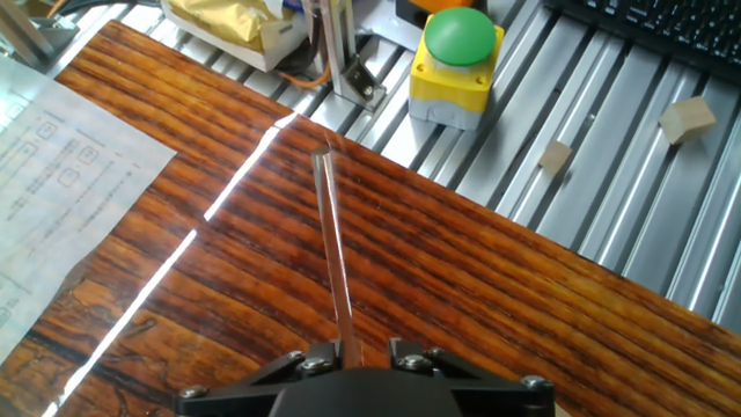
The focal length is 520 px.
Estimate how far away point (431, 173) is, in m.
0.48
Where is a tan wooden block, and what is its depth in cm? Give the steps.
Position in the image: (688, 121)
Opposite edges: (678, 102), (696, 139)
Apparent size = sqrt((696 - 678)^2 + (139 - 102)^2) = 41 px
Real size ≈ 3.8 cm
Depth = focal length * real size / apparent size = 520 * 3.8 / 41 = 48.2 cm
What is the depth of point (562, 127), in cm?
49.7
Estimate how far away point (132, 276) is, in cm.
44.5
